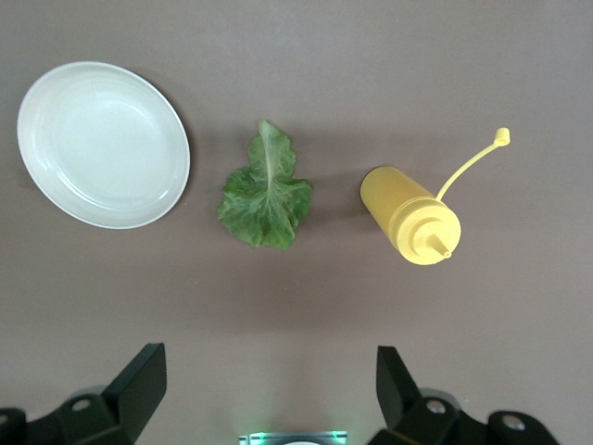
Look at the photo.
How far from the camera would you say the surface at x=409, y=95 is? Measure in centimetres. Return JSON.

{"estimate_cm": 44.2}

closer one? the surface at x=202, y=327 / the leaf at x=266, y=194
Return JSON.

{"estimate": "leaf at x=266, y=194"}

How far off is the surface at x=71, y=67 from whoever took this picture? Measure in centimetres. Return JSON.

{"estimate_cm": 39.4}

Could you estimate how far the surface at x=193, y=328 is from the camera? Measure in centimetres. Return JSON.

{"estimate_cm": 55.4}

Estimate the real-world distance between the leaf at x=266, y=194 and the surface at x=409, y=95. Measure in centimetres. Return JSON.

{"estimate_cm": 21.6}

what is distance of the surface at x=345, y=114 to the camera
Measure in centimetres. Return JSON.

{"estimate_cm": 44.8}

